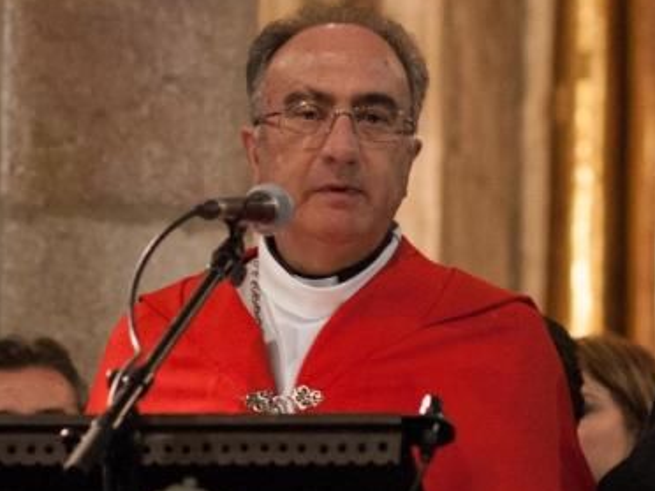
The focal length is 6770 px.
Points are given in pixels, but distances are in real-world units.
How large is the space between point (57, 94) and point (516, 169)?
937 centimetres

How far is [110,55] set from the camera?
16.5 meters

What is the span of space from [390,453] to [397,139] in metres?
2.52

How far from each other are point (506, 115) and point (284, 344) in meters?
13.4

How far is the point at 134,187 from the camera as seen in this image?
16362 millimetres

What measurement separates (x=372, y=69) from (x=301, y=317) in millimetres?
489

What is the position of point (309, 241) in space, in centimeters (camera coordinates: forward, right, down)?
(1201, -3, -1)

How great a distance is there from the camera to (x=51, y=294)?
16.4 m

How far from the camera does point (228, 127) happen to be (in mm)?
16474

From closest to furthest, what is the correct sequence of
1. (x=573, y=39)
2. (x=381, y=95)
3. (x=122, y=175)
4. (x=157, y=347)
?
(x=157, y=347) → (x=381, y=95) → (x=122, y=175) → (x=573, y=39)

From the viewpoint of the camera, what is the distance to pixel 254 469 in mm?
9512

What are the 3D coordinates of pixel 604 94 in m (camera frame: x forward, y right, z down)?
(25.29, 1.04, -0.57)

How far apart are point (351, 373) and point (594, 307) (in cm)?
1291

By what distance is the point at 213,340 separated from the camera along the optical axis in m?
12.2

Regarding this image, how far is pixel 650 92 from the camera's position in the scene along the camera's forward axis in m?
25.3

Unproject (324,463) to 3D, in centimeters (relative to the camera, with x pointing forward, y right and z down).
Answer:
(949, 0, 31)

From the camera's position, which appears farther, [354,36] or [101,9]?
[101,9]

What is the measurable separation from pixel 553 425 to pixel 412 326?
1.10 feet

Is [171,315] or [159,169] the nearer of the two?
[171,315]

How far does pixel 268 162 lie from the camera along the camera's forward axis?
12019 millimetres

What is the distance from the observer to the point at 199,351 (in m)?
12.2

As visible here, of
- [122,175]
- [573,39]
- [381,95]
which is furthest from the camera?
[573,39]

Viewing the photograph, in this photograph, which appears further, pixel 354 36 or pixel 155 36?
pixel 155 36
